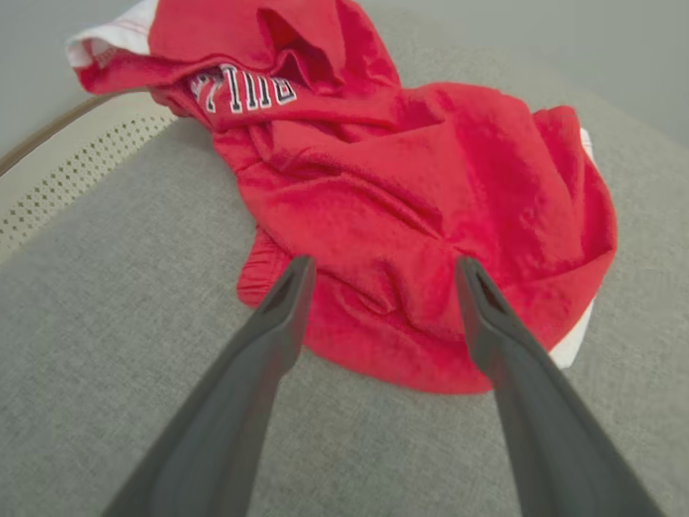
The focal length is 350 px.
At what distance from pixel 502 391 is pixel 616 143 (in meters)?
0.261

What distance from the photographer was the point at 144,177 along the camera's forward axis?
20.5 centimetres

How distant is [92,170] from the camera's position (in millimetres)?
488

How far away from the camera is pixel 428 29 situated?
0.298 meters

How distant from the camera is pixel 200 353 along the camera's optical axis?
0.515 feet

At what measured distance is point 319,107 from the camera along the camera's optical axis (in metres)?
0.175

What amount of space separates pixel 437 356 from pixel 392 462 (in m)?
0.046

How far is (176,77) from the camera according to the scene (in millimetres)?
173

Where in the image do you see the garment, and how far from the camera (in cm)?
[381, 180], 15.5 cm

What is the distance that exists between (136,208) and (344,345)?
5.29 inches

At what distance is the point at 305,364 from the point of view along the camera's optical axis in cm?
15.5

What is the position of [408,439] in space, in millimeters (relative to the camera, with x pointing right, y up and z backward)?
(27, -75, -144)

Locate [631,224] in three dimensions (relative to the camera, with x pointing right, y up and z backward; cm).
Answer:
(17.8, 2.1, -19.9)

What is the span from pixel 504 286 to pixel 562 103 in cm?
19.1

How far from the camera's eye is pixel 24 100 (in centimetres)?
42.3

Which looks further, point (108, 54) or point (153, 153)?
point (153, 153)

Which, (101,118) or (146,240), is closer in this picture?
(146,240)
